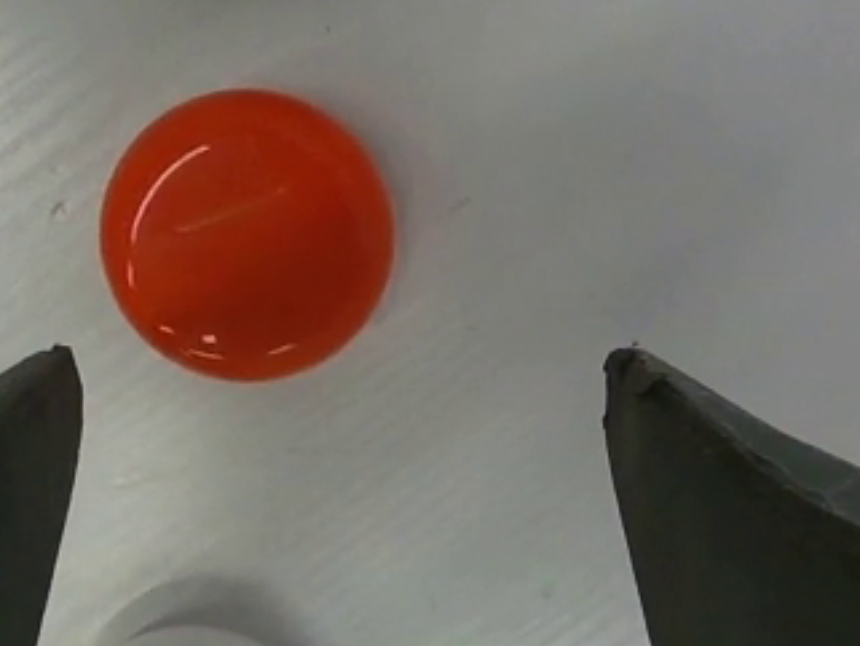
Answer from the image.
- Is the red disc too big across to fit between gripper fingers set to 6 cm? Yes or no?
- No
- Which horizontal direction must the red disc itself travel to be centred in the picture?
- Right
